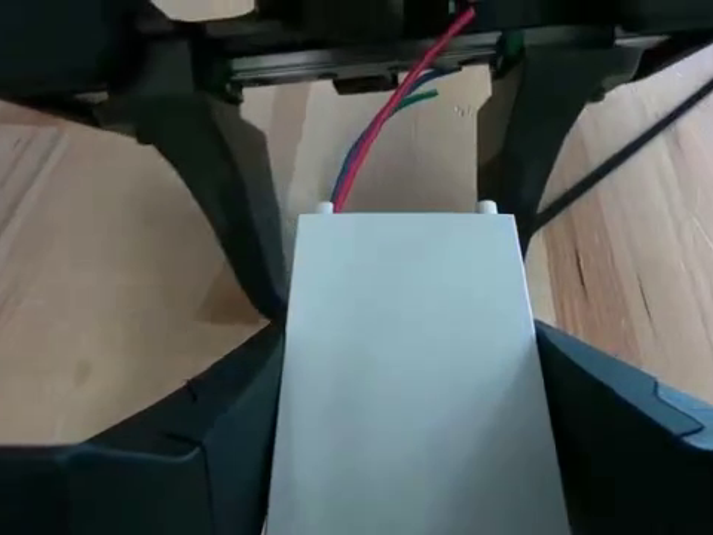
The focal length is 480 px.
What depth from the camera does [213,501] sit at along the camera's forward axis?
0.067 metres

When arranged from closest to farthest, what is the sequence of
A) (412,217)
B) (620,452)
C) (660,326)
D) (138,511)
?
(138,511) < (620,452) < (412,217) < (660,326)

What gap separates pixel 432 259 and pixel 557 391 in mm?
35

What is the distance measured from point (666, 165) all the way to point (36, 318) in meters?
0.210

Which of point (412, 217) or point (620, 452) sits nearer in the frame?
point (620, 452)

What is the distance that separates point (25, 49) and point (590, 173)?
0.165 meters

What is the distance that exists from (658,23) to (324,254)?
0.098 meters

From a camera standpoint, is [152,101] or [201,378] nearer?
[201,378]

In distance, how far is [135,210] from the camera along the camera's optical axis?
0.162 meters

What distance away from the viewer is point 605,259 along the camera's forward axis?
14.7cm

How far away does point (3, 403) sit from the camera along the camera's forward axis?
132 mm

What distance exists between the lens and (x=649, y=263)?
0.477 ft

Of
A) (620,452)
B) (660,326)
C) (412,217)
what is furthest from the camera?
(660,326)

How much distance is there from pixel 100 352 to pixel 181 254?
37 millimetres

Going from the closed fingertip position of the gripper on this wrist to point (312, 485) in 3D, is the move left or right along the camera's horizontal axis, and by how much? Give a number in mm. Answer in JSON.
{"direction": "left", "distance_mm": 22}

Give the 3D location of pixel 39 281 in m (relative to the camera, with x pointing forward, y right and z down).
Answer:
(0.150, -0.097, 0.004)

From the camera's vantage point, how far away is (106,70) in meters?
0.109

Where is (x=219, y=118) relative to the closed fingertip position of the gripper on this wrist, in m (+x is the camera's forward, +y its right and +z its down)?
(0.013, -0.048, -0.056)

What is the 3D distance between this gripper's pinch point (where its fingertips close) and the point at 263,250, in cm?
5.2

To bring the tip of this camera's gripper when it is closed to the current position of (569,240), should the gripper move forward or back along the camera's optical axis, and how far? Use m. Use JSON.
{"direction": "forward", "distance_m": 0.043}

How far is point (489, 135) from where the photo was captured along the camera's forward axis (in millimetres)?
140

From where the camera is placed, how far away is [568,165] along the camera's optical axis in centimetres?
16.9

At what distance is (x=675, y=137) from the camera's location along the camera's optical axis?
0.564 feet

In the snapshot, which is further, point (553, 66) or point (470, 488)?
point (553, 66)

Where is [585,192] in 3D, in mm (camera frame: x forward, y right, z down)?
(161, 78, -26)

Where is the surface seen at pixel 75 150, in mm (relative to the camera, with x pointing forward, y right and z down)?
(176, -101, -42)

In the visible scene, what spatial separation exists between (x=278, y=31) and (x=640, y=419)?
0.114m
